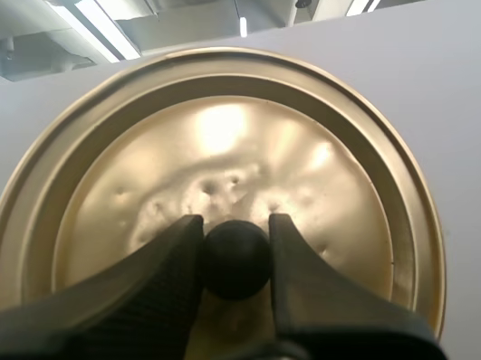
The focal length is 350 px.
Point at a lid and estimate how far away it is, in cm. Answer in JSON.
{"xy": [223, 134], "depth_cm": 14.9}
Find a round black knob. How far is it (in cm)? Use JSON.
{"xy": [235, 258], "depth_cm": 11.6}
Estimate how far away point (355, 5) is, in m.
2.61
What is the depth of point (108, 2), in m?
2.40
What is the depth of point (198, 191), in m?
0.14
